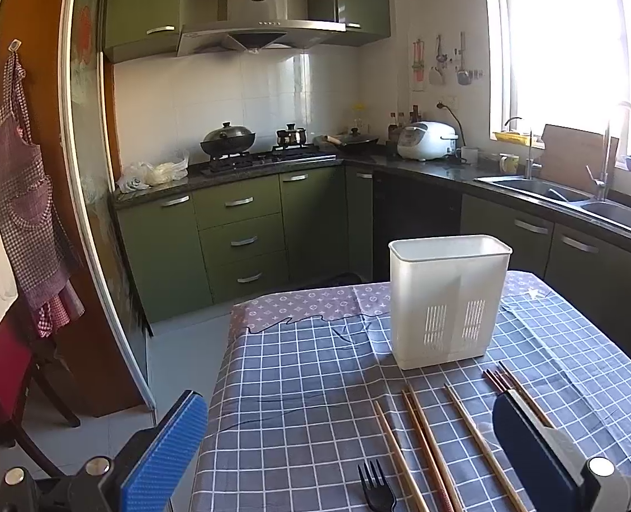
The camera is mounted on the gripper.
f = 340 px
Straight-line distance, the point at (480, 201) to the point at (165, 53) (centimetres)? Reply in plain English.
Roughly 198.4 cm.
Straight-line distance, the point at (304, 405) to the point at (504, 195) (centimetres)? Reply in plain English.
Roughly 97.1 cm.
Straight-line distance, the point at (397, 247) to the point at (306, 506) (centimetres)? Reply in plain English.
Roughly 30.4 cm.
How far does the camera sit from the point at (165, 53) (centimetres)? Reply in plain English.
I'd estimate 174.7 cm.
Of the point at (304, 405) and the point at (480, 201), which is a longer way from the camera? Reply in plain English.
That's the point at (480, 201).
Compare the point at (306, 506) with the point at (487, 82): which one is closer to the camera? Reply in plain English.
That would be the point at (306, 506).
